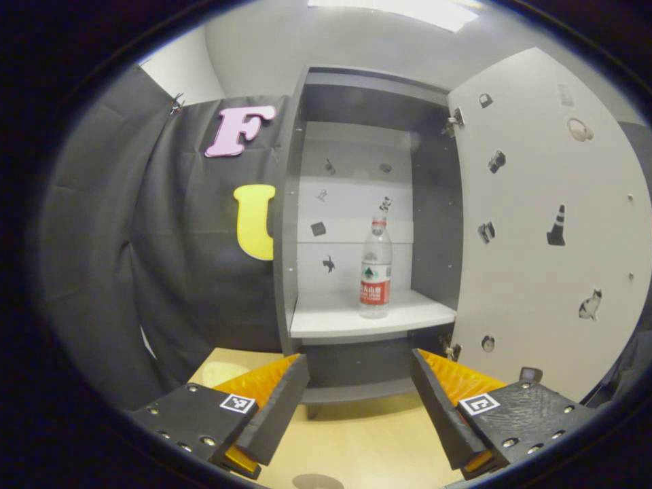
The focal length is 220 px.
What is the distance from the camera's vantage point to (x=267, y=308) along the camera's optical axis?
2.536 ft

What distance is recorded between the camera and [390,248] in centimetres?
43.8

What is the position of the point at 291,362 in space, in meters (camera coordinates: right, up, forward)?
(-0.028, -0.093, 0.131)

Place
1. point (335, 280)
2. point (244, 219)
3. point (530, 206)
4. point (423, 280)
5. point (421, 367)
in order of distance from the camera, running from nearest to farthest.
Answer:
1. point (421, 367)
2. point (530, 206)
3. point (423, 280)
4. point (335, 280)
5. point (244, 219)

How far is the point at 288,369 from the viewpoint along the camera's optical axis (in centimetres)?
12.0

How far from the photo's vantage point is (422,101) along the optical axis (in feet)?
1.28

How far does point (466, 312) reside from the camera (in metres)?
0.35

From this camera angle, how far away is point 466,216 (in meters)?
0.37

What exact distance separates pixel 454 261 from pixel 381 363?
36.8 centimetres

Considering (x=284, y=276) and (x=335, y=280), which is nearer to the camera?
(x=284, y=276)

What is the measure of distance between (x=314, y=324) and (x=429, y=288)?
341mm

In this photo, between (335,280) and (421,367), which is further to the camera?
(335,280)

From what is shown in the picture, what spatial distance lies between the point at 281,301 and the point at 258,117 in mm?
986

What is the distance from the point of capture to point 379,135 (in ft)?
2.14

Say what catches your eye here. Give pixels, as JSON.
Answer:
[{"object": "cabinet", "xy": [286, 224]}, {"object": "bench", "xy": [361, 441]}]

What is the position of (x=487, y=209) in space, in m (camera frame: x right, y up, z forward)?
(0.288, 0.075, 0.309)

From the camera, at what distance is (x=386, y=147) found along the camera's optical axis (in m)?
0.66

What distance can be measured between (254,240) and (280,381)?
705 millimetres
